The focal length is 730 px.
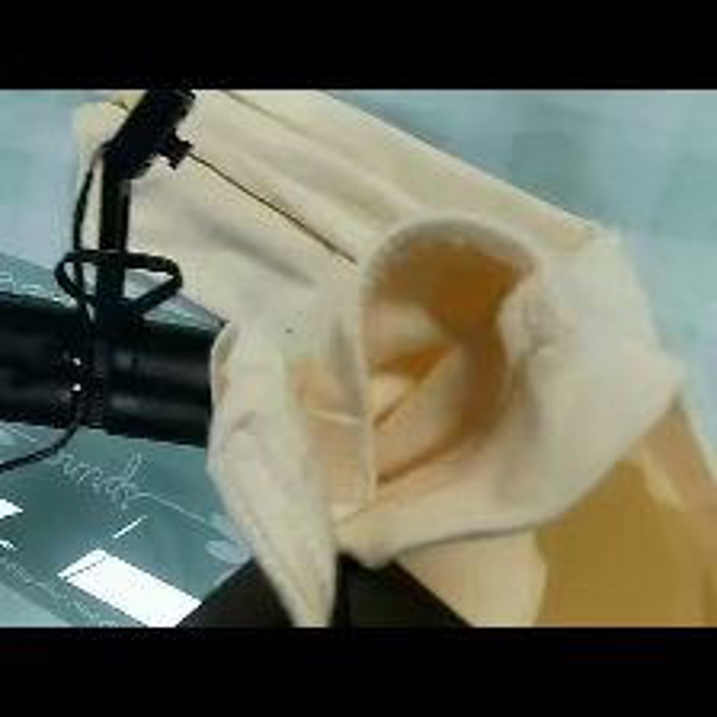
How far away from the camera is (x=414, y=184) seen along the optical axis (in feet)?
1.403

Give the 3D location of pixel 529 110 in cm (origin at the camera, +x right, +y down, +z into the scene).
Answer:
(11.6, -15.4, 39.1)

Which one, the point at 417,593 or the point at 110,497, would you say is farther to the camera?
the point at 110,497

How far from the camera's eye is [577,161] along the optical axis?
0.382 meters

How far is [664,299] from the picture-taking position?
369 mm

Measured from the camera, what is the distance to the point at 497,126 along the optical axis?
0.399 metres

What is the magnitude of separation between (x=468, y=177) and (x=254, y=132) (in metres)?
0.138

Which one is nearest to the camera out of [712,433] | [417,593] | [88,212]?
[417,593]

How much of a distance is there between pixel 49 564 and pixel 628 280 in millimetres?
454

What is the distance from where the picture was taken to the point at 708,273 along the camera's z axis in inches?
14.10

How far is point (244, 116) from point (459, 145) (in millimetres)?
137

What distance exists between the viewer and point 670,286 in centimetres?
36.6

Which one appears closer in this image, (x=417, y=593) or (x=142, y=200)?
(x=417, y=593)

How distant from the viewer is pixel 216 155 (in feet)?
1.524

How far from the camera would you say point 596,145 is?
37.8 cm

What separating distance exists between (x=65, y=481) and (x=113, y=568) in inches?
2.94

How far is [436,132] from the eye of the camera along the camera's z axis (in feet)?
1.359

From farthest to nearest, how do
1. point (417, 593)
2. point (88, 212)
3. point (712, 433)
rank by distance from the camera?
1. point (88, 212)
2. point (712, 433)
3. point (417, 593)

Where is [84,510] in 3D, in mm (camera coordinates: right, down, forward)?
(-169, 83, 548)

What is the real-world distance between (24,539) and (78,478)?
0.250ft

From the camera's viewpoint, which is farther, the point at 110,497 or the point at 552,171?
the point at 110,497

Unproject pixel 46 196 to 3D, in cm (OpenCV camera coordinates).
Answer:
(-19.7, -15.1, 54.5)

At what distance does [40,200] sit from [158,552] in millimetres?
275
